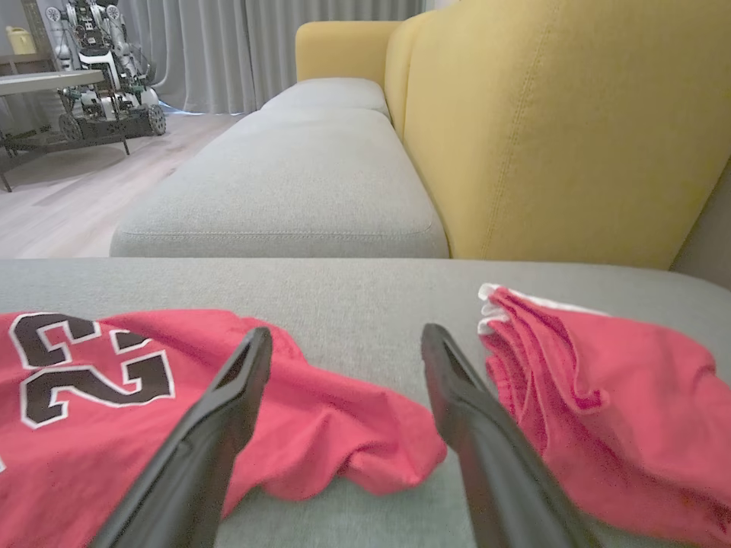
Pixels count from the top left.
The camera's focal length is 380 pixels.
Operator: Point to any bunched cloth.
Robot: <614, 412>
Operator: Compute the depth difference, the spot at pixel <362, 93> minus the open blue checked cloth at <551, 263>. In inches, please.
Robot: not in frame
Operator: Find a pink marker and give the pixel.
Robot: not visible
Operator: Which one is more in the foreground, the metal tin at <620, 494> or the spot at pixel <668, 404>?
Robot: not found
